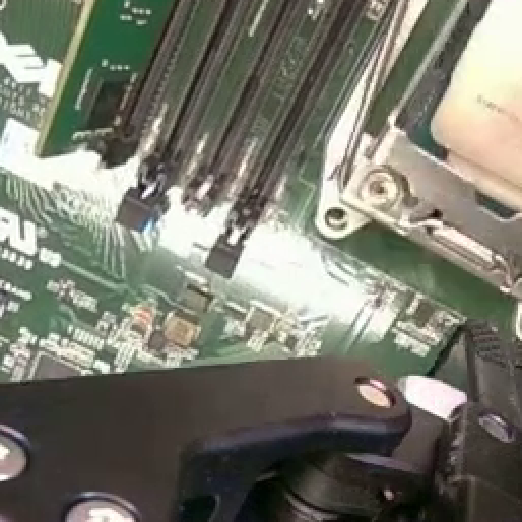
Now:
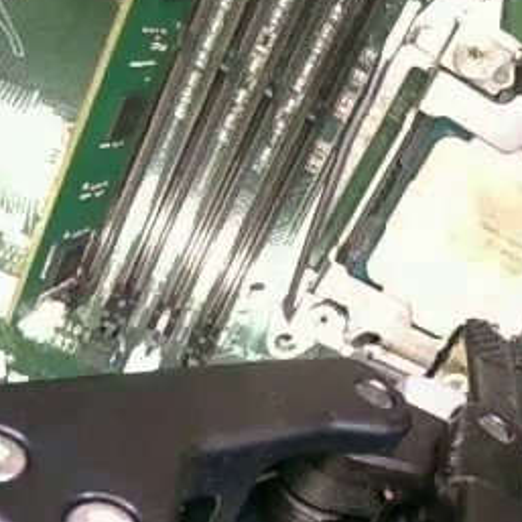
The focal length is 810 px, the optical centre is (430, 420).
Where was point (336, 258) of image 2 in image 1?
[395, 122]
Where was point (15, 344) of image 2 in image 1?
[48, 215]
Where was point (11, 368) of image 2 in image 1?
[42, 244]
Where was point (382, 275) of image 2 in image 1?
[447, 138]
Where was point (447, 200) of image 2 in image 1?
[520, 48]
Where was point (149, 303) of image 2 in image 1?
[191, 166]
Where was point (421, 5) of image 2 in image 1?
out of view
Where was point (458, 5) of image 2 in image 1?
out of view
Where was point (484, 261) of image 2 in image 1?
out of view
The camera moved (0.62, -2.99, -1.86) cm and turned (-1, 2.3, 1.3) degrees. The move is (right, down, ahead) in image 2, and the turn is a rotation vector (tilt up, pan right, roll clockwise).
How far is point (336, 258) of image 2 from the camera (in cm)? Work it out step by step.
Same point in image 1: (395, 122)
Lens distortion: small
Without the rotation = (395, 122) rotated by (1, -2.3, -1.3) degrees = (355, 106)
Disparity in y = 106 - 258 = -152 px
Pixels from centre = 106 - 420 = -314 px
Depth = (focal length × move down - pixels from centre × move ahead) / disparity = (810 × (-2.99) - (-314) × (-1.86)) / (-152) = (-2421.9 - 584.04) / (-152) = -3005.94 / (-152) = 19.8 cm
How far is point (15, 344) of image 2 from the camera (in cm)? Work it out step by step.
Same point in image 1: (48, 215)
Lens distortion: small
Without the rotation = (48, 215) rotated by (1, -2.3, -1.3) degrees = (1, 205)
Disparity in y = 205 - 344 = -139 px
Pixels from centre = 205 - 420 = -215 px
Depth = (focal length × move down - pixels from centre × move ahead) / disparity = (810 × (-2.99) - (-215) × (-1.86)) / (-139) = (-2421.9 - 399.9) / (-139) = -2821.8 / (-139) = 20.3 cm
